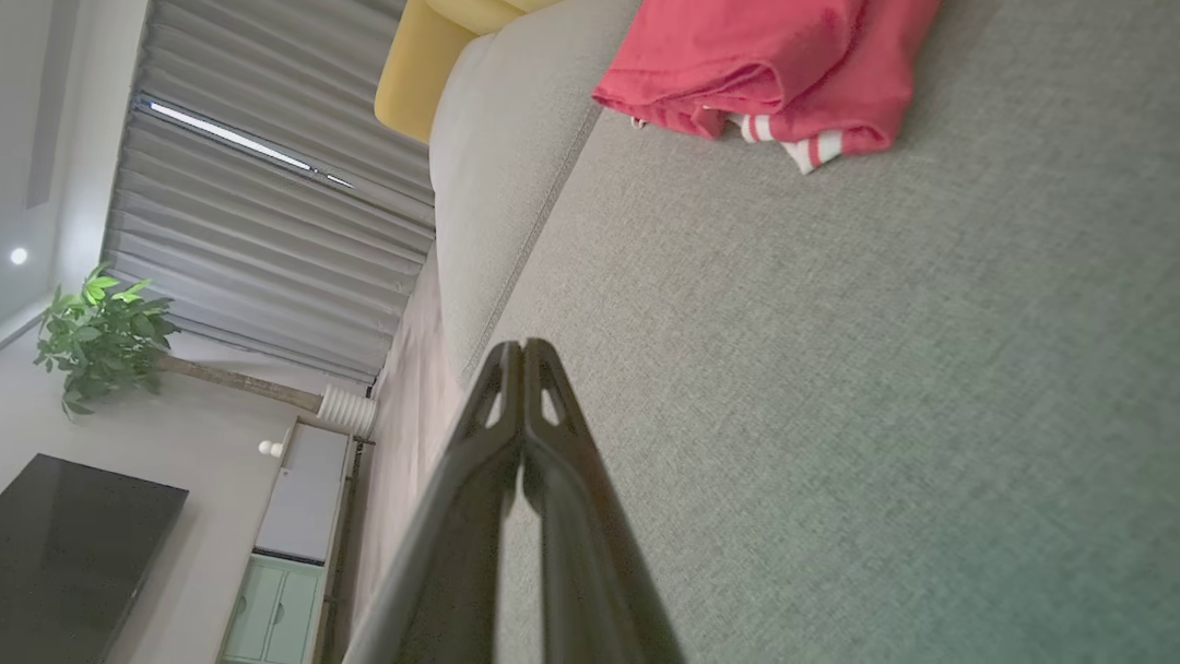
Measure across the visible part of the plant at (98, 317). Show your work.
Actual size: about 65.0 cm
Edge pixels: (86, 279), (121, 389)
Size in pixels = sqrt((121 - 86)^2 + (389 - 279)^2) = 115 px
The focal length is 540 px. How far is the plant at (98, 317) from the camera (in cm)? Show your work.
Depth = focal length * actual size / size in pixels = 540 * 65.0 / 115 = 305.2 cm
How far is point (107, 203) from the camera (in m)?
3.32
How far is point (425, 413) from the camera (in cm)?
227.1
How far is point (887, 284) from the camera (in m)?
0.14
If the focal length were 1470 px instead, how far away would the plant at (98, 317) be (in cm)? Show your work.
Depth = focal length * actual size / size in pixels = 1470 * 65.0 / 115 = 830.9 cm
